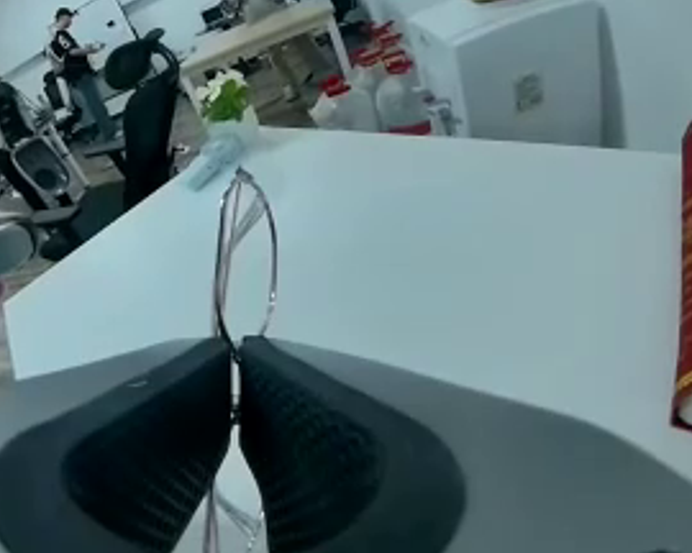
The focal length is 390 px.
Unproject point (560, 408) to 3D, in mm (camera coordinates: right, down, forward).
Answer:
(143, 92, 268)

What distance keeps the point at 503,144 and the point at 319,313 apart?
0.309 m

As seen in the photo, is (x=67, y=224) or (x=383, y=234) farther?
(x=67, y=224)

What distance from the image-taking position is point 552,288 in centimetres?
33.2

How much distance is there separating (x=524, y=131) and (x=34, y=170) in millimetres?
2746

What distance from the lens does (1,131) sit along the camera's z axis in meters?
1.747

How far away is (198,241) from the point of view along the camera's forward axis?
0.521 metres

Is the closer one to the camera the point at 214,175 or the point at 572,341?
the point at 572,341

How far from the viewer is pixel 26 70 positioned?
145.27 inches

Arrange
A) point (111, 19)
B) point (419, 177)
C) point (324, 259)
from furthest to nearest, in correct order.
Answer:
point (111, 19), point (419, 177), point (324, 259)

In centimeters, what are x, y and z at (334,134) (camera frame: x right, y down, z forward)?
(-1.3, -23.6, 63.4)

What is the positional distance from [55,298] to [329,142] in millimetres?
510

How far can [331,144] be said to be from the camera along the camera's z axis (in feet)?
1.997

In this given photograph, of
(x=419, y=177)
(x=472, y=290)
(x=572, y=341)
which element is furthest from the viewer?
(x=419, y=177)

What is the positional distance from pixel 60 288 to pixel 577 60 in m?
0.959

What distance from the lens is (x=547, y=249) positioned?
35.7cm

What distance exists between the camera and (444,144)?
51.6 centimetres

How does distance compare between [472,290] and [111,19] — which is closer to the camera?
[472,290]

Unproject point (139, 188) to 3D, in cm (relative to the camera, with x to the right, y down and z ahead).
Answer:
(-70.7, -27.9, 119.9)

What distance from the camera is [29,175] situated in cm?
195.4

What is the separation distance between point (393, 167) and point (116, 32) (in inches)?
206.32

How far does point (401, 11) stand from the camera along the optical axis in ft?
6.873

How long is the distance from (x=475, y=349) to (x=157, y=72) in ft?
4.249
